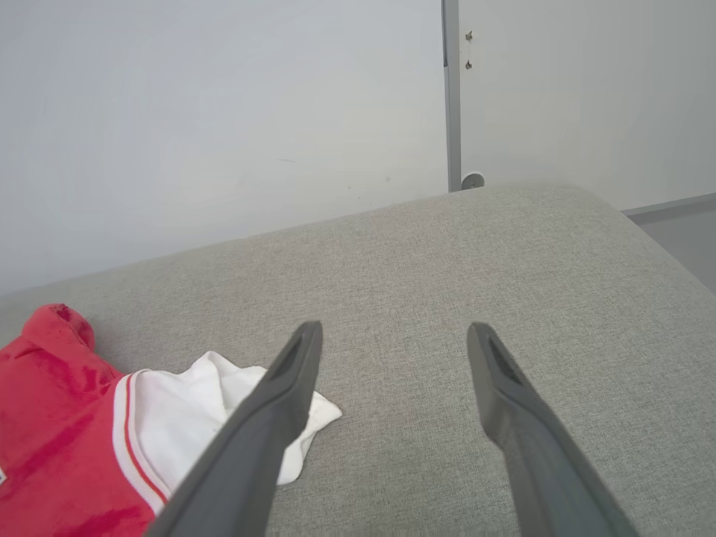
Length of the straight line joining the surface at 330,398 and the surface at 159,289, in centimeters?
23.4
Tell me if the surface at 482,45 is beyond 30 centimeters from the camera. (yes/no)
yes
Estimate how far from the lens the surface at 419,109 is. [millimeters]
523
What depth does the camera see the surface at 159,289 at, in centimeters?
38.8
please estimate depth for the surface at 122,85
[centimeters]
46.0
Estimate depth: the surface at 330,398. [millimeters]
255
